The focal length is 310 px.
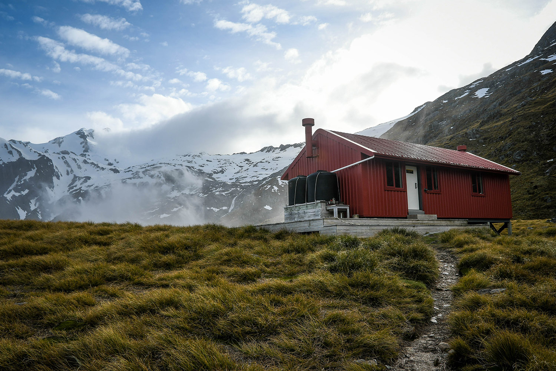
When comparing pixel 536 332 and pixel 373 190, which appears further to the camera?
pixel 373 190

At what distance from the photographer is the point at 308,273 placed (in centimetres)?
625

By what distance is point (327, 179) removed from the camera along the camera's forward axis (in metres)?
14.3

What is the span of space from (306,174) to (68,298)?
1386 centimetres

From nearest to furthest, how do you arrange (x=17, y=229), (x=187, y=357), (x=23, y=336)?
1. (x=187, y=357)
2. (x=23, y=336)
3. (x=17, y=229)

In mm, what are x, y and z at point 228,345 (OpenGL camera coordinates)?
(-593, -1904, -3664)

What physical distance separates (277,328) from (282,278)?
214 cm

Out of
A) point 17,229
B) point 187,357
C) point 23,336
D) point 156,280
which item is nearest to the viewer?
point 187,357

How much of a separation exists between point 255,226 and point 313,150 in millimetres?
6637

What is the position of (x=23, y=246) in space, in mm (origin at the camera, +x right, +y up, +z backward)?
(-6791, -1630, -8227)

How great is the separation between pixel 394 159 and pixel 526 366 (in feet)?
36.7

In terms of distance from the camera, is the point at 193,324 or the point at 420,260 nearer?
the point at 193,324

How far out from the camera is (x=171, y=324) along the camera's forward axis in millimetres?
3953

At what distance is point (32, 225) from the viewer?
11.4 metres

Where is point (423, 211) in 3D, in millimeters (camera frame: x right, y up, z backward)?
(6948, -1227, -14664)

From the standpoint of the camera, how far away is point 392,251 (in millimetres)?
7199

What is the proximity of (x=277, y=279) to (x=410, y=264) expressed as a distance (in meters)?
2.86

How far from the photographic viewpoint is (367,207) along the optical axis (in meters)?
12.9

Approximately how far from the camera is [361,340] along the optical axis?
11.9ft

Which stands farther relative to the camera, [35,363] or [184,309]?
[184,309]

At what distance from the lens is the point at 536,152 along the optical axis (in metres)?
43.9

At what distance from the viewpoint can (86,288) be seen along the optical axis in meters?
5.77

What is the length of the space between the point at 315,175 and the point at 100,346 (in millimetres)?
12040
